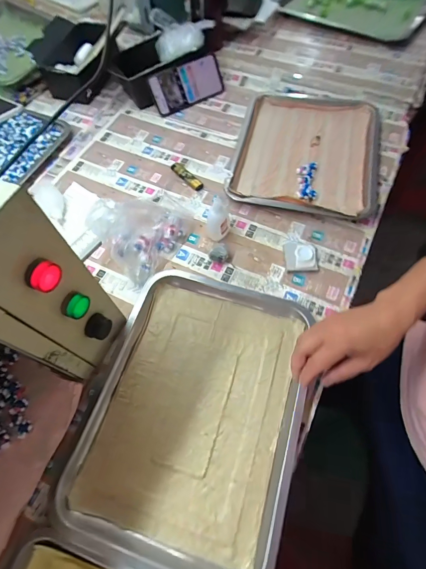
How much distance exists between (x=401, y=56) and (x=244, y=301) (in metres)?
0.636

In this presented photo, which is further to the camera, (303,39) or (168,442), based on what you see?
(303,39)

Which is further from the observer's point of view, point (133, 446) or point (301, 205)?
point (301, 205)

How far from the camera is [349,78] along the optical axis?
614mm

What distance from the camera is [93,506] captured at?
1.217 ft

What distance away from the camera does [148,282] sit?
0.496m

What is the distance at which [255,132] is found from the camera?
624 mm

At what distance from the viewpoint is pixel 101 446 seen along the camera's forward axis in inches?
15.89

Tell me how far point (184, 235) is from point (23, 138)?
38.9 cm

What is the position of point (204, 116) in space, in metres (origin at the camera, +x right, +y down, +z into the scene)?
(-0.018, -0.339, 0.645)

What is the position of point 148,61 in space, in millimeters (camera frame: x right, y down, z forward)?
(-129, -448, 642)

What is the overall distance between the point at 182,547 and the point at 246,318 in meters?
0.282

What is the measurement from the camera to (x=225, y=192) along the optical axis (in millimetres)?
565

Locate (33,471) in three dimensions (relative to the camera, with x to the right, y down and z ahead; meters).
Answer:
(-0.216, 0.225, 0.386)

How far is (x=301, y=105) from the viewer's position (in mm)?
621

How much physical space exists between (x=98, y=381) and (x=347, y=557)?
24.33 inches

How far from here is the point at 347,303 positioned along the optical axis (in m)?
0.478

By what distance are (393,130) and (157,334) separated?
573mm

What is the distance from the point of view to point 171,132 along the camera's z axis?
64.7 centimetres

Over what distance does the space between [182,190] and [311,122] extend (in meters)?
0.285

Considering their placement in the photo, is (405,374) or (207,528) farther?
(405,374)

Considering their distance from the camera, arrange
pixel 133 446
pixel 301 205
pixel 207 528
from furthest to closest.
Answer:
pixel 301 205 > pixel 133 446 > pixel 207 528

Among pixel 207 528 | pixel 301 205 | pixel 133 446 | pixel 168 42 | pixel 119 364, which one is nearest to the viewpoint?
pixel 207 528
